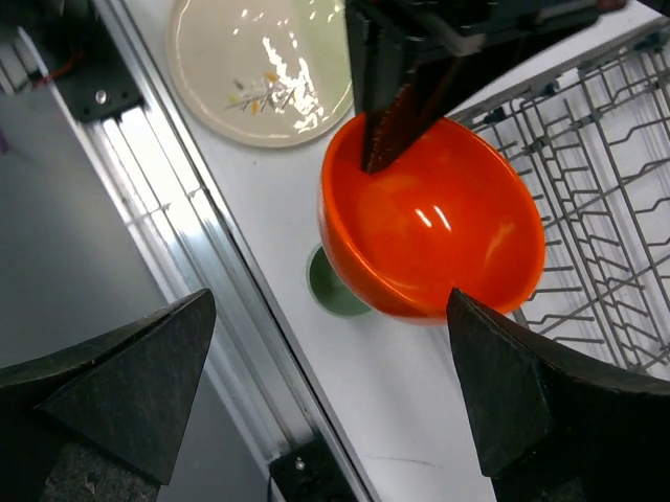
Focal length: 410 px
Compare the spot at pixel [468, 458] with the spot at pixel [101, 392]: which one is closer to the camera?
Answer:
The spot at pixel [101, 392] is the nearer one.
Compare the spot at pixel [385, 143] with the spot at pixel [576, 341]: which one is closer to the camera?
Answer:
The spot at pixel [385, 143] is the nearer one.
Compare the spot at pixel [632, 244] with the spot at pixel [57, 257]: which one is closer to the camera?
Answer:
The spot at pixel [57, 257] is the nearer one.
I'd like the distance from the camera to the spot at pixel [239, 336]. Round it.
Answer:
The spot at pixel [239, 336] sits about 45 cm away.
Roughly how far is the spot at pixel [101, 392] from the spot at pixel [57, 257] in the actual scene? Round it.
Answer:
approx 42 cm
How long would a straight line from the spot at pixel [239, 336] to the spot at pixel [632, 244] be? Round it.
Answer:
roughly 49 cm
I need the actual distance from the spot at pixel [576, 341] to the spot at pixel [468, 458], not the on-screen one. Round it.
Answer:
Best guess: 20 cm.
